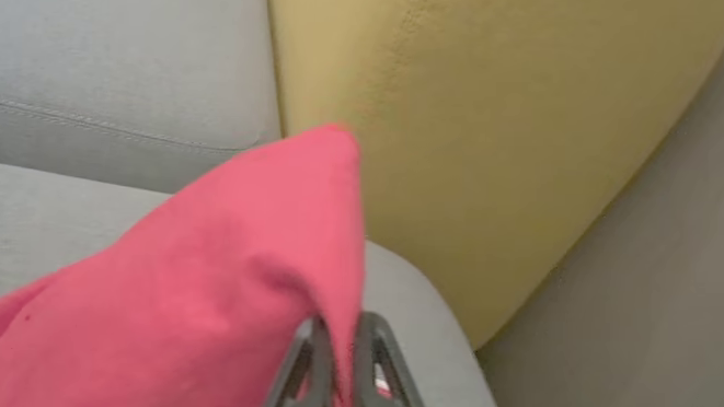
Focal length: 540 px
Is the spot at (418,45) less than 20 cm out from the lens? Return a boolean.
false
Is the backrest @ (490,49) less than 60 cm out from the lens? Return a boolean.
true
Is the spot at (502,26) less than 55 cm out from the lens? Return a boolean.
true
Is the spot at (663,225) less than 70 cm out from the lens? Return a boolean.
true
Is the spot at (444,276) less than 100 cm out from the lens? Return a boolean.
true
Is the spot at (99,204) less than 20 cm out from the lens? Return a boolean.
false
